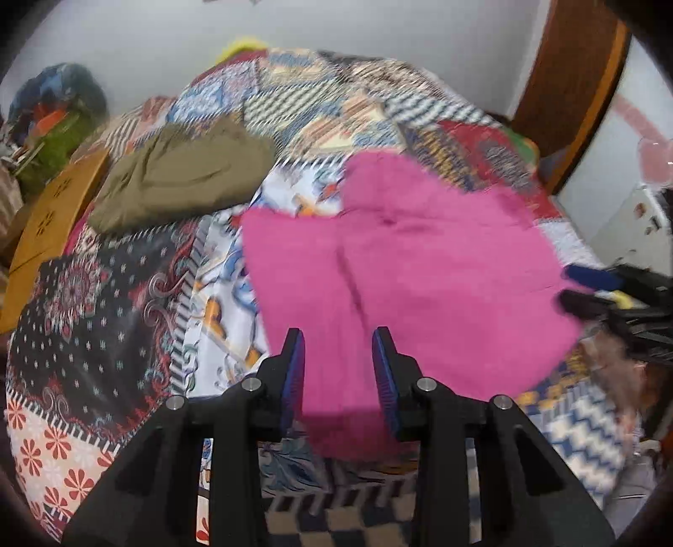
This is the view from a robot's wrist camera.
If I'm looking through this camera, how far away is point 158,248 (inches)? Its depth is about 7in.
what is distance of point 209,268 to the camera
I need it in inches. It's roughly 8in from the lens.
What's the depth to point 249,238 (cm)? 16cm or so.
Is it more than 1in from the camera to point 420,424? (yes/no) Yes.
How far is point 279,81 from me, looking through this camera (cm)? Point 279,81 sits about 43cm away.
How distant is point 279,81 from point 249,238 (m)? It comes to 0.48m.
